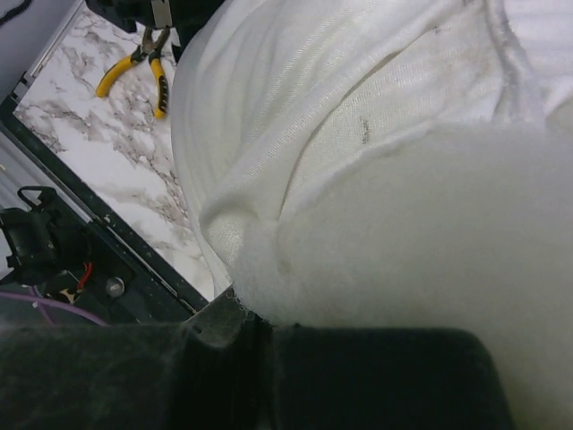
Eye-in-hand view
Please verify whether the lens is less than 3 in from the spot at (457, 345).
yes
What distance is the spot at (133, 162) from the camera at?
20.3 in
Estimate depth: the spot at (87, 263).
20.4 in
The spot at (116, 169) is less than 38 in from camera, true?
yes
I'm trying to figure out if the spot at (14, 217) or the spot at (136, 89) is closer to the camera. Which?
the spot at (14, 217)
